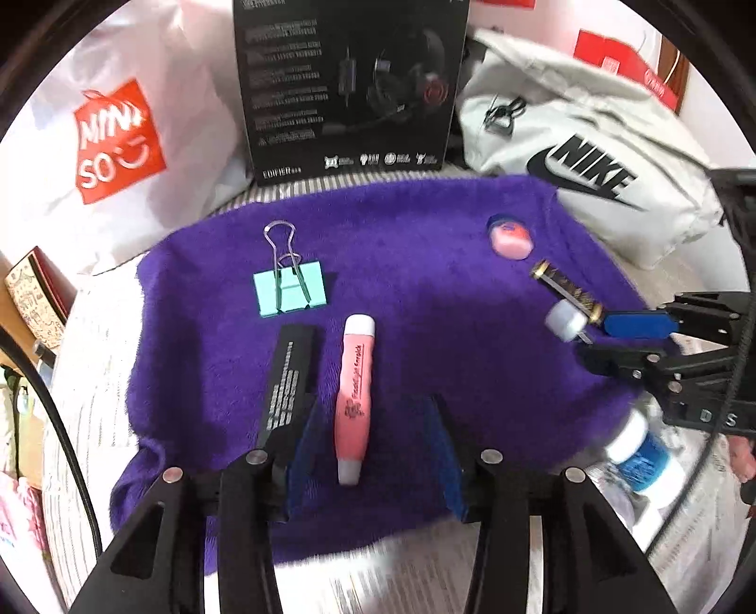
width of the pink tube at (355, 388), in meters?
around 0.016 m

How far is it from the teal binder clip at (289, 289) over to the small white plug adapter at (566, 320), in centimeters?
around 17.3 cm

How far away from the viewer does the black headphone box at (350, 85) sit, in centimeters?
around 19.5 cm

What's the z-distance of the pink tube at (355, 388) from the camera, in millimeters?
around 136 mm

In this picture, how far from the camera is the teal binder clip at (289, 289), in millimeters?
around 168 mm

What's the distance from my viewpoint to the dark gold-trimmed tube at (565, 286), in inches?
around 7.2 in

